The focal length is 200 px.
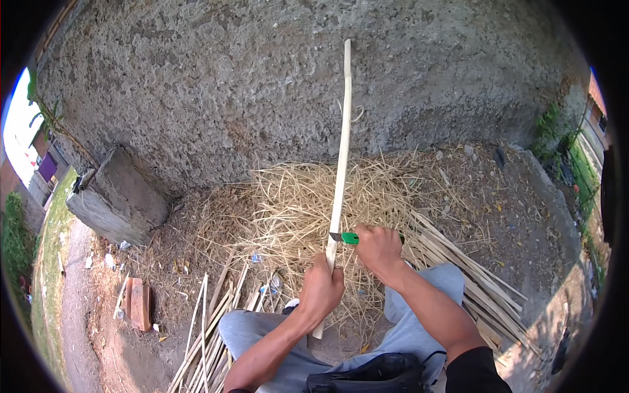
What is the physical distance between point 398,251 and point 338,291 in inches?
5.46

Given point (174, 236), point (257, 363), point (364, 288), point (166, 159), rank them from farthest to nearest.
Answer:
1. point (174, 236)
2. point (166, 159)
3. point (364, 288)
4. point (257, 363)

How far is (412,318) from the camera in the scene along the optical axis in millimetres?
348

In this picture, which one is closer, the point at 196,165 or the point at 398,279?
the point at 398,279

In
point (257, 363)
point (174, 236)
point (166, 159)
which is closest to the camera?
point (257, 363)

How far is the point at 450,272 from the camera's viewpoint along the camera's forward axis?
0.340 metres

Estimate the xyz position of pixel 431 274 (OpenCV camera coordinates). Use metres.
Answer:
(0.270, 0.169, 0.359)

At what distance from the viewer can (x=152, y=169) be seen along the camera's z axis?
2.865 ft

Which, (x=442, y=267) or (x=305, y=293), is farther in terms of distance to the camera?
(x=442, y=267)

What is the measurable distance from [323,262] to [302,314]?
0.333ft

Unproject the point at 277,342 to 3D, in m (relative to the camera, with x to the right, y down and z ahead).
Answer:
(-0.053, 0.251, 0.280)

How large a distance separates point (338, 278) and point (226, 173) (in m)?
0.904

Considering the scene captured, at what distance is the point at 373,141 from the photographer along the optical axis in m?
1.013

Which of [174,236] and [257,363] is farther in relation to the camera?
[174,236]

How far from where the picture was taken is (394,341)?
34.8 centimetres

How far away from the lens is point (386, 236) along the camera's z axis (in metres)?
0.346

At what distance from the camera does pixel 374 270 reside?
1.145 ft

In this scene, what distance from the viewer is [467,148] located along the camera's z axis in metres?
1.023

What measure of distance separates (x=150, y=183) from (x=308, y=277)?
1.157 metres

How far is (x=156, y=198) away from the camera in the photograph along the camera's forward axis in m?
0.986

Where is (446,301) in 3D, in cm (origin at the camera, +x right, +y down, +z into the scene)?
(25.6, 19.5, 27.2)

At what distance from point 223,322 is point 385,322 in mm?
654

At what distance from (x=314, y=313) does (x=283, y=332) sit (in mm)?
66
